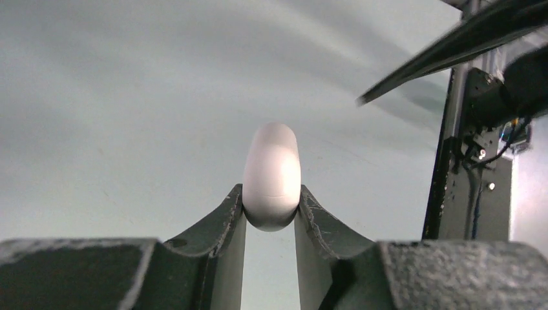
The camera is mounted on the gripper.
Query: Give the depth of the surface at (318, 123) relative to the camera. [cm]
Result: 43.4 centimeters
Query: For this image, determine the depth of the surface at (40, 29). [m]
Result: 0.393 meters
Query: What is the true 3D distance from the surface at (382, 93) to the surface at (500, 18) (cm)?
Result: 5.8 centimeters
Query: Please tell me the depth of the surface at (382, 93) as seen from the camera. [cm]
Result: 15.5 centimeters
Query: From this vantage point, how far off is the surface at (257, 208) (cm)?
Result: 10.9 centimeters
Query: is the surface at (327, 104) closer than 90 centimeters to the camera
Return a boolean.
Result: true
